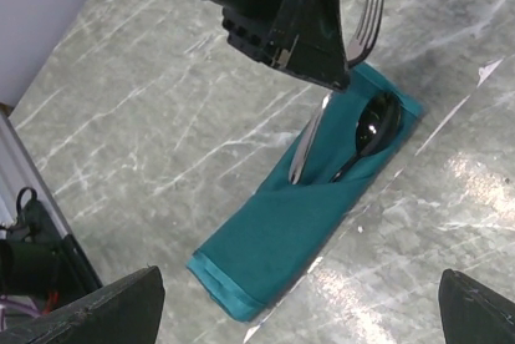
Question: Relative to where the hand is now, is the spoon at (x=376, y=130) left or right?
Answer: right

Question: Camera-to-silver fork at (x=362, y=43) range? Answer in cm. Just the number.
Answer: 43.7

Question: What is the remaining forward travel for the fingers to reach the spoon at (x=376, y=130)? Answer in cm. Just the number.
Answer: 23.1

Question: State whether the silver fork at (x=362, y=43) appears left or right of the gripper.
Answer: right

